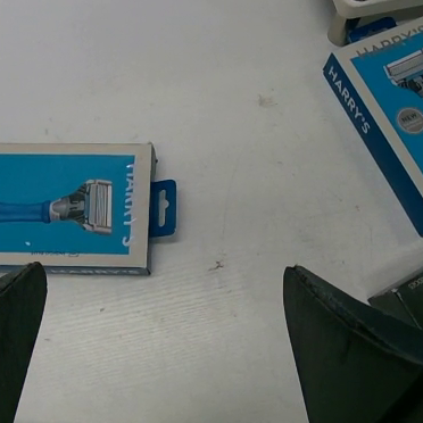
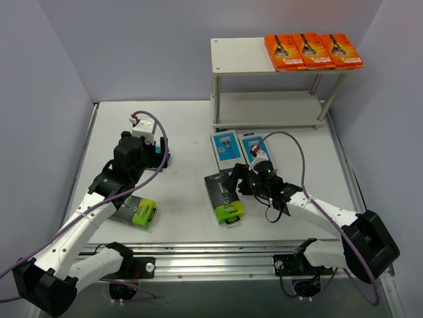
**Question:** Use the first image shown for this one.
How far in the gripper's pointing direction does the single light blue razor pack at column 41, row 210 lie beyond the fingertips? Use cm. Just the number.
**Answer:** 16.4

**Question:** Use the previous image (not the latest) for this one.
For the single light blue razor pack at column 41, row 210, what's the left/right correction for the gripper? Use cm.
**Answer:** left by 11.6

